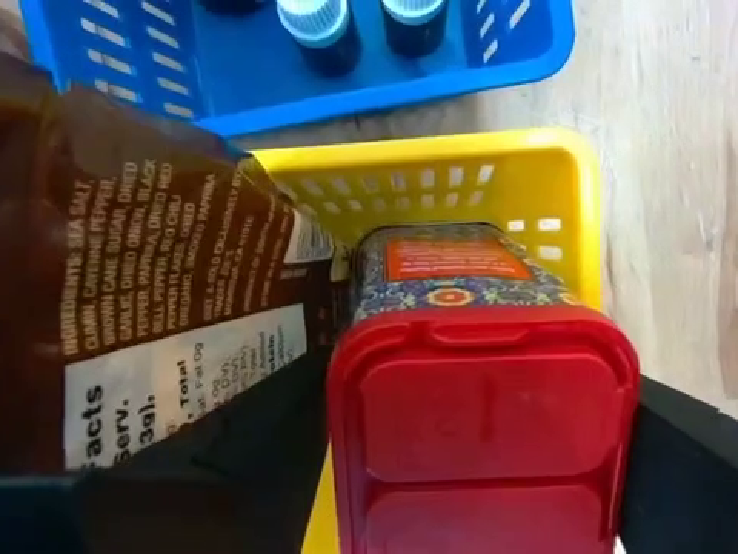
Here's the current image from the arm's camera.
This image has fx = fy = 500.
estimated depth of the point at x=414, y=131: 0.156 m.
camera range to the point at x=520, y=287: 0.081 m.
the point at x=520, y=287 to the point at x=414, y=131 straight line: 0.090 m.
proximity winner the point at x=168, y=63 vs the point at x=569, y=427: The point at x=569, y=427.
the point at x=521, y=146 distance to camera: 0.098 m.
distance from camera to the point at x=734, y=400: 0.154 m.
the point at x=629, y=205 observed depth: 0.151 m.
